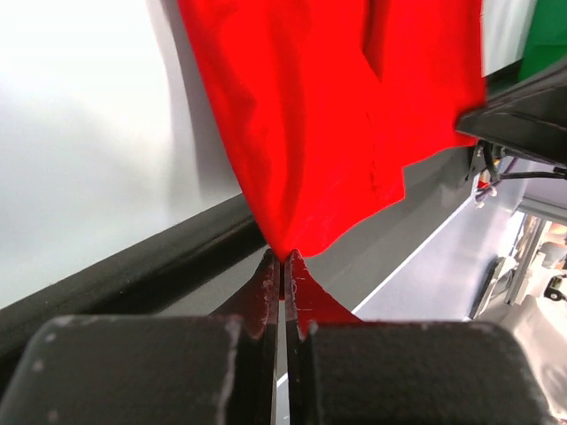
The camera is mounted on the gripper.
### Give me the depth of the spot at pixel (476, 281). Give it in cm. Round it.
71 cm

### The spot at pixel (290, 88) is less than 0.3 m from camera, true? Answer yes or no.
yes

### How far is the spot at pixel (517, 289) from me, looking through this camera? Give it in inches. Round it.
50 in

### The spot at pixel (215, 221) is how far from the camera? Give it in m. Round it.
0.16 m

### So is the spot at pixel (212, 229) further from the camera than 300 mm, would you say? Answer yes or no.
no

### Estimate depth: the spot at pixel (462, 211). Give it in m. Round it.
0.44 m

